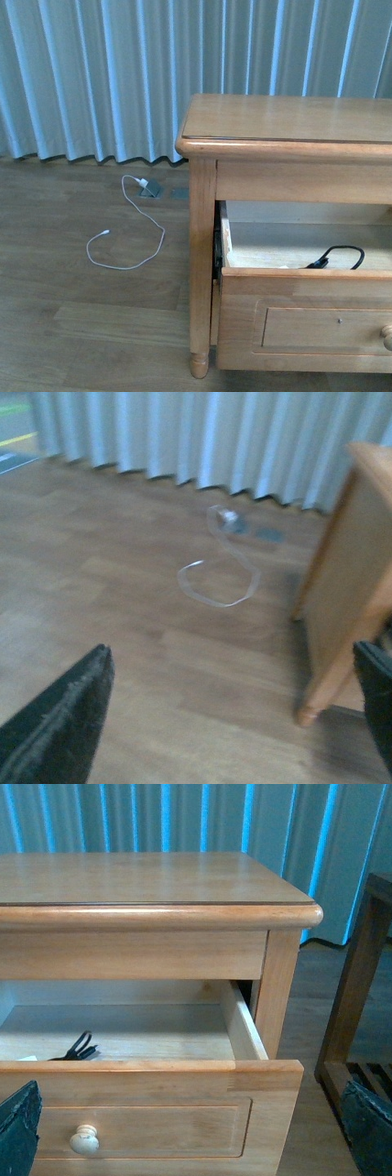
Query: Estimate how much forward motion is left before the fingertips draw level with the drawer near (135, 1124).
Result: About 0.156 metres.
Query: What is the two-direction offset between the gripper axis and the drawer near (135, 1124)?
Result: That's 0.025 metres left and 0.185 metres down.
